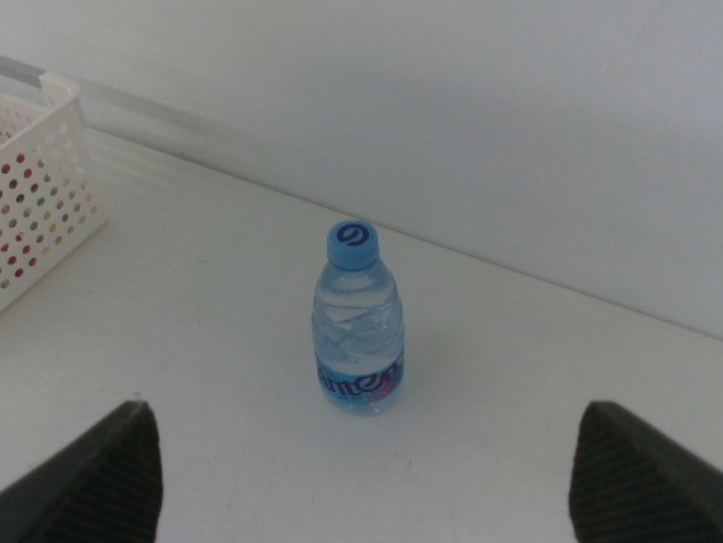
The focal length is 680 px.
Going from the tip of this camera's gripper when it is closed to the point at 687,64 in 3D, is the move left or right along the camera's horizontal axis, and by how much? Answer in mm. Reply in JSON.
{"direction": "right", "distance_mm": 201}

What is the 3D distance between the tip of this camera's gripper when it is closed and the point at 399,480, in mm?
387

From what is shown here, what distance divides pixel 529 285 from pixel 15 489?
1.846ft

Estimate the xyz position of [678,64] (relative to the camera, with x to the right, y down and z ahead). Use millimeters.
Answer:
(198, -129, 438)

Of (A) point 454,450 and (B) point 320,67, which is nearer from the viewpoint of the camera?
(A) point 454,450

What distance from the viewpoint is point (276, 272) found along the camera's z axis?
2.063ft

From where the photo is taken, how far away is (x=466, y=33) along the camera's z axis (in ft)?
1.620

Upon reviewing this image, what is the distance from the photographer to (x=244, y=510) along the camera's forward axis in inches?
18.51

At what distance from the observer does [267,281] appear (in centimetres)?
62.0

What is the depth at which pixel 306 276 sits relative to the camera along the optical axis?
62.4 centimetres

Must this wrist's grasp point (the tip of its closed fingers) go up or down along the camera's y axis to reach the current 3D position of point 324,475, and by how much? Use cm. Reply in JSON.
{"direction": "down", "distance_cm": 11.5}

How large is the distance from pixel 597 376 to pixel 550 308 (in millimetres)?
74

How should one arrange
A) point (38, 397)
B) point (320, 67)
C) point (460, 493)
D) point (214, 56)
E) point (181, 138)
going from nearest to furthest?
point (460, 493)
point (38, 397)
point (320, 67)
point (214, 56)
point (181, 138)

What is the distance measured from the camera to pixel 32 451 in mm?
497

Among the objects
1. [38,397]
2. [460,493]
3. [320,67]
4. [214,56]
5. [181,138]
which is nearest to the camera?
[460,493]

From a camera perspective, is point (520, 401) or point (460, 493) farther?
point (520, 401)

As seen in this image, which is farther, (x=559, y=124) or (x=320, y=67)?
(x=320, y=67)

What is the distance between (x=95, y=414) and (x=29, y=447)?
0.051m

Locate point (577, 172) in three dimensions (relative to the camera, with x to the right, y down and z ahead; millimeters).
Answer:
(163, -75, 526)

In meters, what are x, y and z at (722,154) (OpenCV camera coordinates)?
(0.237, -0.077, 0.463)

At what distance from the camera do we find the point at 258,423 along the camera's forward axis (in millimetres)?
518

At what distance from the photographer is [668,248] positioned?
20.97 inches

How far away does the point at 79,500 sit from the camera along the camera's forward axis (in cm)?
8.5

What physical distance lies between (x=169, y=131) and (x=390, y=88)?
1.016ft

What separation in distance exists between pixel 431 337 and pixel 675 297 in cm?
19.6

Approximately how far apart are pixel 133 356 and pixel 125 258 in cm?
11.8

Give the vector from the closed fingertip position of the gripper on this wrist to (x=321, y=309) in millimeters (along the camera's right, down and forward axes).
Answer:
(-27, -7, 322)
